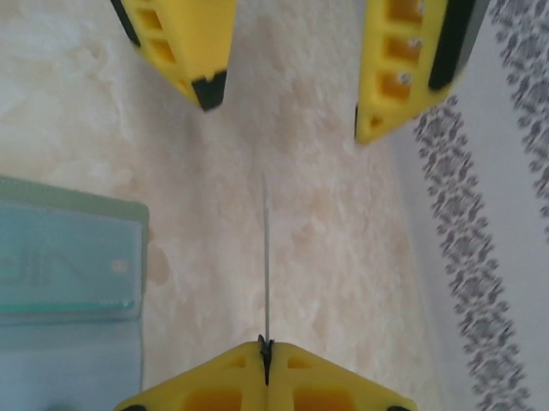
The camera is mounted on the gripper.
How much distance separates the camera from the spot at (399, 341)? 49.3cm.
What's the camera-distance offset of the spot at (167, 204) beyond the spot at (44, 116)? 5.1cm.
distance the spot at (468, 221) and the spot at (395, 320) 18.6cm.
